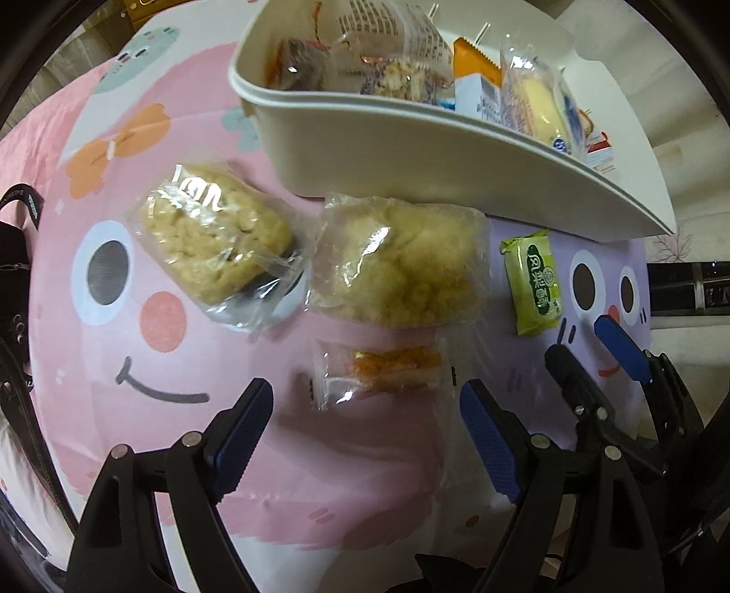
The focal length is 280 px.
Question: How far away does the white bin at [411, 151] sit from the point where this was shot in cm? Digits only. (Use 'can't see it' if it's out of view.)
Answer: 9.0

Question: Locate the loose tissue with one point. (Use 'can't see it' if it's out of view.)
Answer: can't see it

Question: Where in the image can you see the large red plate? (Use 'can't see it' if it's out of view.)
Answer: can't see it

Question: For the log: distance between the spot at pixel [381, 430] and the green packet at [534, 283] in cm? Digits only. (Use 'can't see it' if it's out of view.)
Answer: 12.7

